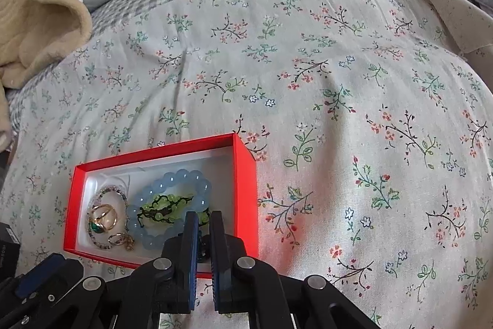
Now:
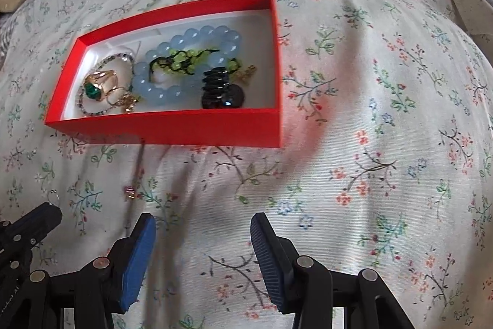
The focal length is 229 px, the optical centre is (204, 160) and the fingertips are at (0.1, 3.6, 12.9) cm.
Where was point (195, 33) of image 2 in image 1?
[172, 178]
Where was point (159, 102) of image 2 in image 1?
[150, 247]
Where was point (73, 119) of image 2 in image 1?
[86, 250]
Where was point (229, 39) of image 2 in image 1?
[200, 188]
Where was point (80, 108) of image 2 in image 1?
[90, 237]
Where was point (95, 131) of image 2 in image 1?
[106, 258]
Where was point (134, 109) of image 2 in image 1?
[133, 248]
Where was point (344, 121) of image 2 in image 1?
[317, 241]
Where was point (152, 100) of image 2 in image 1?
[145, 245]
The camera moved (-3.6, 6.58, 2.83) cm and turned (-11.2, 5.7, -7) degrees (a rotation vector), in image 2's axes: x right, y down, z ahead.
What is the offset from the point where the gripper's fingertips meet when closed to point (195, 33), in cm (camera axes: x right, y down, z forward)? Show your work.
Same point in image 1: (172, 178)
Lens distortion: too large to triangulate
Estimated depth ≈ 14.6 cm
Right of the camera ≈ -0.7 cm
Down from the camera ≈ -9.1 cm
From the fingertips = (right, down, depth) − fingertips = (-0.7, -9.1, 14.6) − (0.1, 3.6, 12.9) = (-0.8, -12.7, 1.7) cm
Between the fingers? no
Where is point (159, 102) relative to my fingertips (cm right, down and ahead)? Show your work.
Same point in image 1: (150, 247)
Lens distortion: too large to triangulate
Estimated depth ≈ 14.3 cm
Right of the camera ≈ -2.9 cm
Down from the camera ≈ -3.8 cm
From the fingertips = (right, down, depth) − fingertips = (-2.9, -3.8, 14.3) − (0.1, 3.6, 12.9) = (-3.0, -7.4, 1.4) cm
Between the fingers? no
